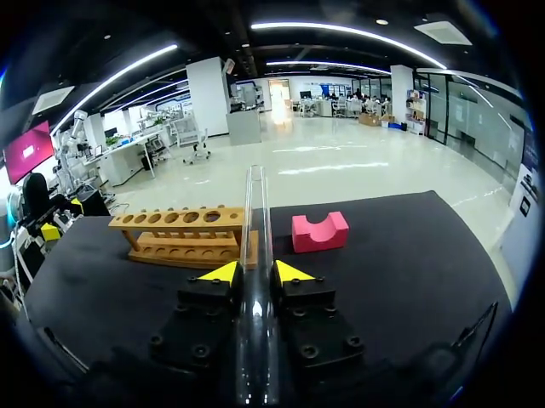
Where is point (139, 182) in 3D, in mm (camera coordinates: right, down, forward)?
(-2281, -289, 2786)

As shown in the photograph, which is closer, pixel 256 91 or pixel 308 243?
pixel 308 243

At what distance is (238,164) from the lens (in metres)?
2.845

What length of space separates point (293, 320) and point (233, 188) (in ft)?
7.026

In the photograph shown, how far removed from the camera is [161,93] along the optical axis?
4.969 metres

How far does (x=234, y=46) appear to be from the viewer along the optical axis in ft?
11.194

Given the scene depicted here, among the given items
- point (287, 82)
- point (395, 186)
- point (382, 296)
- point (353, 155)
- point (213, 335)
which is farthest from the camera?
point (287, 82)

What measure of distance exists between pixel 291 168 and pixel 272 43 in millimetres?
4007

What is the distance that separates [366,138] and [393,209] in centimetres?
421.6

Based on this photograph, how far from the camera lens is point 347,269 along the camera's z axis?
21.5 centimetres

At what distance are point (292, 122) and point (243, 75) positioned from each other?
2.549m

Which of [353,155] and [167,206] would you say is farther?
[353,155]

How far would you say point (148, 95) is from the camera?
192.21 inches

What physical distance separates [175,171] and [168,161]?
3.006 ft

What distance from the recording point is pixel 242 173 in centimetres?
251.1

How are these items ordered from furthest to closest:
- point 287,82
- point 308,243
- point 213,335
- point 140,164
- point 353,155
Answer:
point 287,82 → point 140,164 → point 353,155 → point 308,243 → point 213,335

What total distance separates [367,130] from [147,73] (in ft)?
21.811

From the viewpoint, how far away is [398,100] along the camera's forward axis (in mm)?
4298

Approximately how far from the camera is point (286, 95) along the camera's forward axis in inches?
223.48

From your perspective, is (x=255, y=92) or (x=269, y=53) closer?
(x=269, y=53)

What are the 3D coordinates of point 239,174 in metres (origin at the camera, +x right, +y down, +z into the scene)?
(-0.309, -0.324, 2.496)

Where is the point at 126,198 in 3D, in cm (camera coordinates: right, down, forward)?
(-214.1, 1.1, 226.4)

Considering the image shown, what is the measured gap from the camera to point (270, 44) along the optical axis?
3646mm
